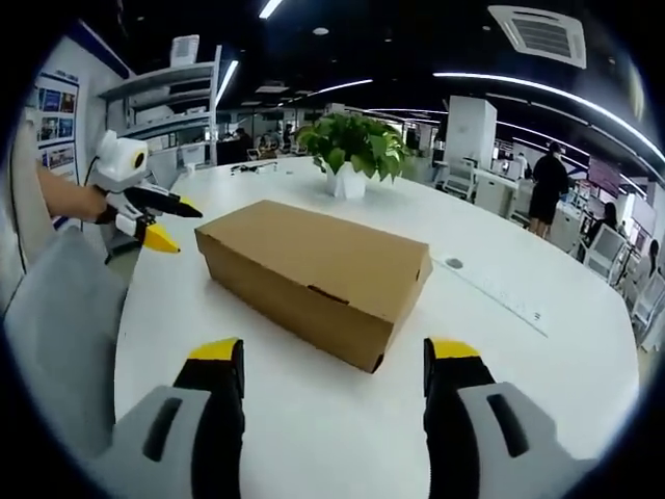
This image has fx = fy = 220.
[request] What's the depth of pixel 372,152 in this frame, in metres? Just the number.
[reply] 0.626
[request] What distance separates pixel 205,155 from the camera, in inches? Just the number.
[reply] 76.2
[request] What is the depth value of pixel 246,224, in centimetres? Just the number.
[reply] 29.8
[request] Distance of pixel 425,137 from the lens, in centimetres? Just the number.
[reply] 520.3
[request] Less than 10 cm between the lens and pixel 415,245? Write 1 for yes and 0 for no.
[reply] 0
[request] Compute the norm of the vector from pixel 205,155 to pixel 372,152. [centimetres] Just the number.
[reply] 211.0
